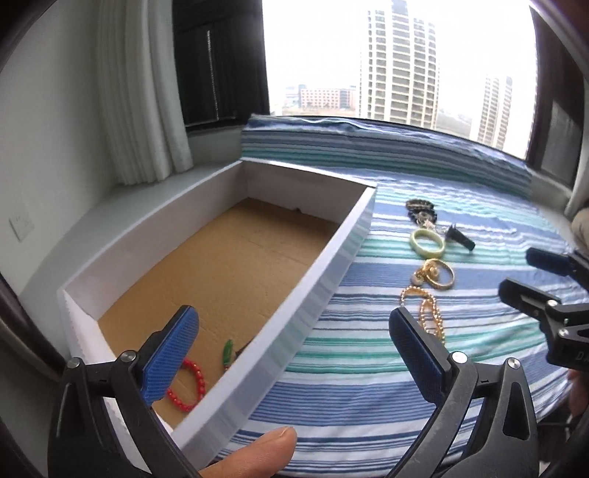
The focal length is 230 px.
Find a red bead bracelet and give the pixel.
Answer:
[191, 382]

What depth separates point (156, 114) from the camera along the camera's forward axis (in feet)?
1.823

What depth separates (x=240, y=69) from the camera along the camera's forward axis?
623 mm

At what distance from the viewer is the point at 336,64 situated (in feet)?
2.100

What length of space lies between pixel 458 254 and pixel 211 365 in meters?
0.447

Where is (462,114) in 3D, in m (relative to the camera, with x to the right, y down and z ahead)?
(0.687, -0.519, 0.614)

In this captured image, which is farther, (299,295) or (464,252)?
(464,252)

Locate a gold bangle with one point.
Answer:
[440,273]

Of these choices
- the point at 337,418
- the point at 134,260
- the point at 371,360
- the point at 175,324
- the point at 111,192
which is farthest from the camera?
the point at 111,192

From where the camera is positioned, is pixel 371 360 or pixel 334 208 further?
pixel 334 208

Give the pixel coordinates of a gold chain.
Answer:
(431,316)

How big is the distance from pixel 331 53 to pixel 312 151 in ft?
1.407

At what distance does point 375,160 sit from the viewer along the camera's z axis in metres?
0.634

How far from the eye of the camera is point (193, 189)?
387 millimetres

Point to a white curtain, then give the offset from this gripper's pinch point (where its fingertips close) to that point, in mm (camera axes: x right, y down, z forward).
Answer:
(140, 91), offset (-487, -519, 351)

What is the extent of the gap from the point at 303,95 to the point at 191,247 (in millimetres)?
695

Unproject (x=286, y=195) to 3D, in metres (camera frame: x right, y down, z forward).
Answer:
(-0.012, -0.097, 0.460)

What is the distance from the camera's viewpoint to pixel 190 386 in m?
0.207

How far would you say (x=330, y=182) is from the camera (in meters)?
0.386

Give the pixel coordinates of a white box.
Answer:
(331, 271)

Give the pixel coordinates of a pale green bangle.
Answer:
(427, 242)

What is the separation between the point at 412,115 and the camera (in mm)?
706

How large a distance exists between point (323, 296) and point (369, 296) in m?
0.086
